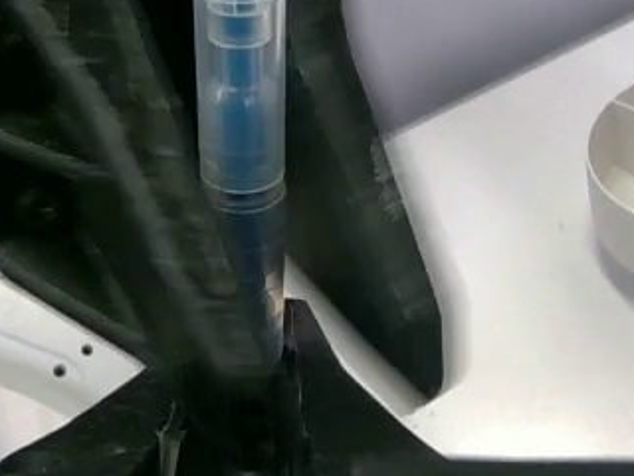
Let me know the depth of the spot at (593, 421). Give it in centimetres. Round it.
Roughly 52 cm from the viewpoint.
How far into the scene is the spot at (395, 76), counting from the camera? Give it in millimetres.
Looks like 745 mm.
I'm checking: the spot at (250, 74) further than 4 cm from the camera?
Yes.
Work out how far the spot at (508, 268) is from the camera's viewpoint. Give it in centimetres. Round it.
Roughly 61 cm from the viewpoint.
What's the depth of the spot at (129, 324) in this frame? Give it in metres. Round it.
Looks like 0.10 m.
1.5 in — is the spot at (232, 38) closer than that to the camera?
No.
